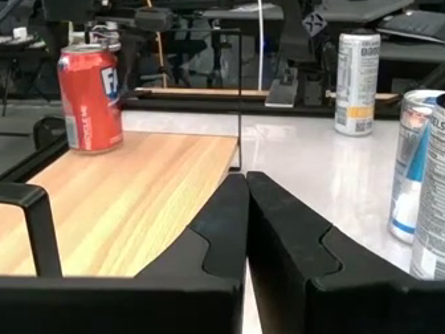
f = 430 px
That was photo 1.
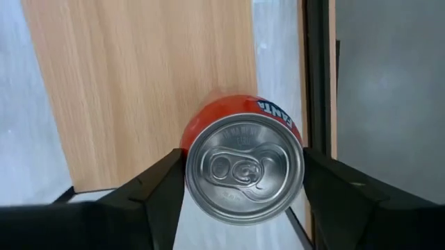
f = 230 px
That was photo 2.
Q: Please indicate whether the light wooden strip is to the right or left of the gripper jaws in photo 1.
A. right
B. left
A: B
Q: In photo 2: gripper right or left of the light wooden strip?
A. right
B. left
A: A
